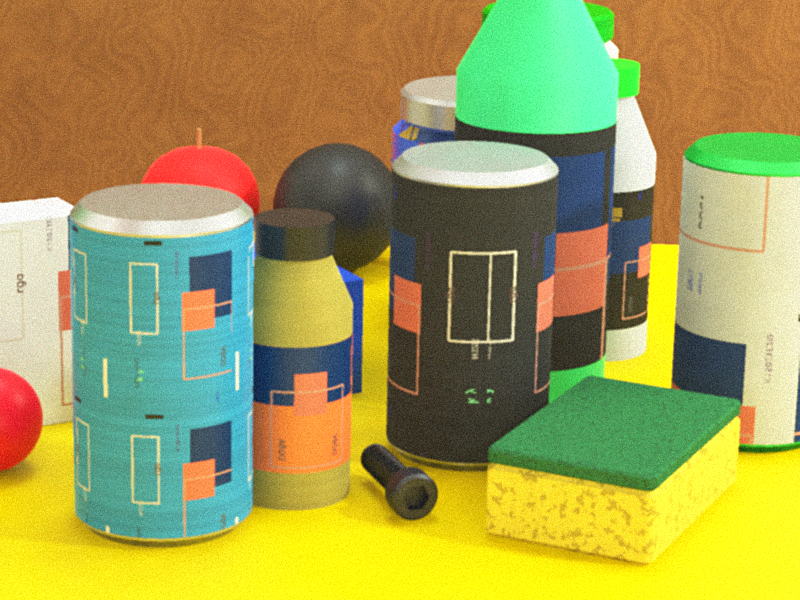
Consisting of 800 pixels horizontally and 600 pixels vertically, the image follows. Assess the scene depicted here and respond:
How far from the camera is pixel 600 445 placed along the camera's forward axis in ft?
2.822

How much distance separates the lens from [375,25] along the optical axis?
1514mm

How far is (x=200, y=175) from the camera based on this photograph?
1.202 meters

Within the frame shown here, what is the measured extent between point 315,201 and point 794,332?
0.316 metres

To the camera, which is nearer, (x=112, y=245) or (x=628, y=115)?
(x=112, y=245)

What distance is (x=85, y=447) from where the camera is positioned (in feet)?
2.776

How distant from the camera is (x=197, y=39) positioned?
4.991ft

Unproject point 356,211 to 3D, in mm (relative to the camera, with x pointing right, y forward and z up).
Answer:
(-22, 1179, 45)

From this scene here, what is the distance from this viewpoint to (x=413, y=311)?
36.15 inches

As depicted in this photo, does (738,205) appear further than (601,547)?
Yes

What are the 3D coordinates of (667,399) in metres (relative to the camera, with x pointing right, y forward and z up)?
(0.105, 0.914, -0.039)

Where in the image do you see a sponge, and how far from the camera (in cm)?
[612, 469], 83.6 cm

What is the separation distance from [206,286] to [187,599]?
0.109 metres

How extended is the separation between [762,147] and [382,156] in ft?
1.990

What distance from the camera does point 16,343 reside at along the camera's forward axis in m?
0.955

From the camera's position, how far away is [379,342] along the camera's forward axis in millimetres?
1097

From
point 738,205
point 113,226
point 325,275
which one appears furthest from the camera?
point 738,205

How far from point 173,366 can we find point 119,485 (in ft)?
0.164
